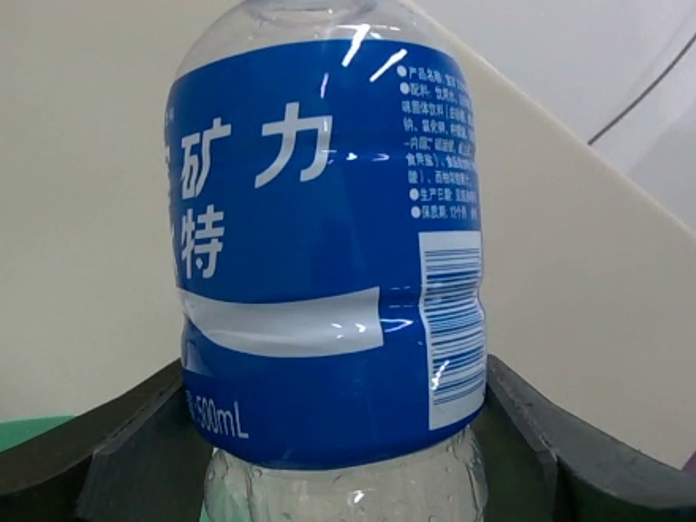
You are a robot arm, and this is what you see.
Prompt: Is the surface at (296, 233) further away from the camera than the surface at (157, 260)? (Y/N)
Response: N

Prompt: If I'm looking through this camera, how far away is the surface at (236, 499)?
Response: 11.7 cm

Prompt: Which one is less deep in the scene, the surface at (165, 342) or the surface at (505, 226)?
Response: the surface at (505, 226)

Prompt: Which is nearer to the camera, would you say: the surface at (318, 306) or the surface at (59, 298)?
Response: the surface at (318, 306)

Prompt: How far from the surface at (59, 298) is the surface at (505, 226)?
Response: 41.4 cm

